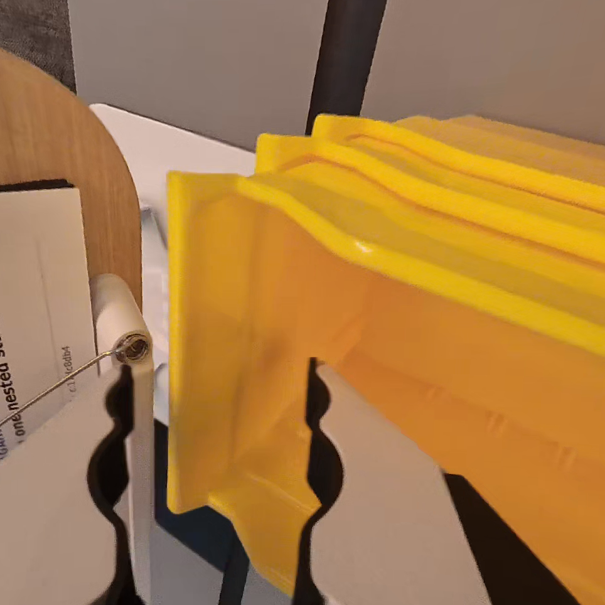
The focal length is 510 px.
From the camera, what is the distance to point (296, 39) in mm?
246

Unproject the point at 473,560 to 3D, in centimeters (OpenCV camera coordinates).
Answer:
(2.5, 3.9, 7.4)

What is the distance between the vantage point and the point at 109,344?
0.497ft

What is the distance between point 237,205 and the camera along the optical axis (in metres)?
0.116

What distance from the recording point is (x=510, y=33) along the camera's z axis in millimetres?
210

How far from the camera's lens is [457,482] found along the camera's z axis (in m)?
0.091

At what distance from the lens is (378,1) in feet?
0.744

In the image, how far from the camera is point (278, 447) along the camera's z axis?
6.72 inches

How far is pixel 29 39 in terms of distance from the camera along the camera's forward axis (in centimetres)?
132.0

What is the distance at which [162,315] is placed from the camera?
0.338 metres

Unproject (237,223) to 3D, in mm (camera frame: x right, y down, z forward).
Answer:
(-16, -16, 119)

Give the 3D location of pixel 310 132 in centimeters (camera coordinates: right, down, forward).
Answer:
(-0.1, -7.3, 25.8)
